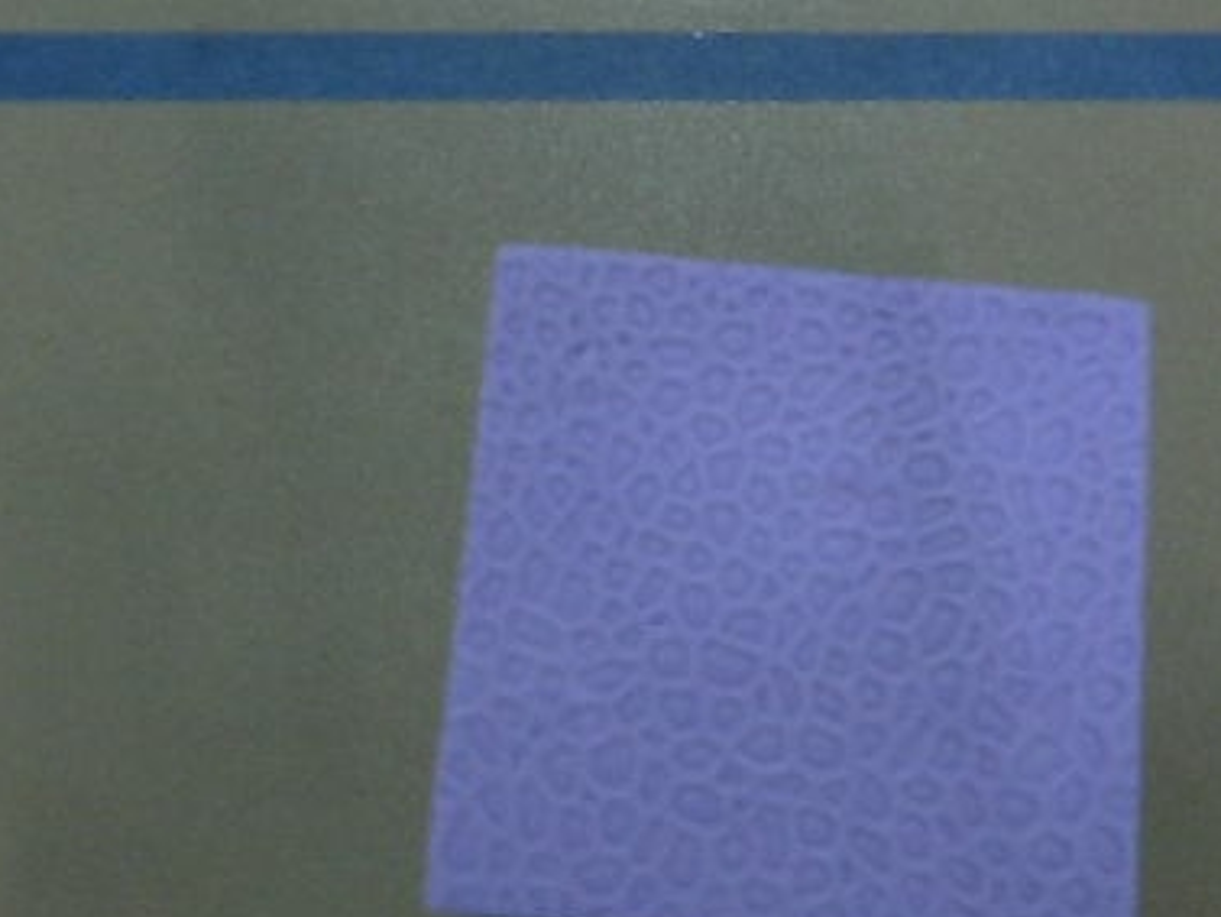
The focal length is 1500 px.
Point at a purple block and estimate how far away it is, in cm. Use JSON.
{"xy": [801, 630], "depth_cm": 13.1}
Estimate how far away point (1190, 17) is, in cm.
21.1
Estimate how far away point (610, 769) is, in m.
0.13
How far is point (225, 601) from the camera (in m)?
0.19
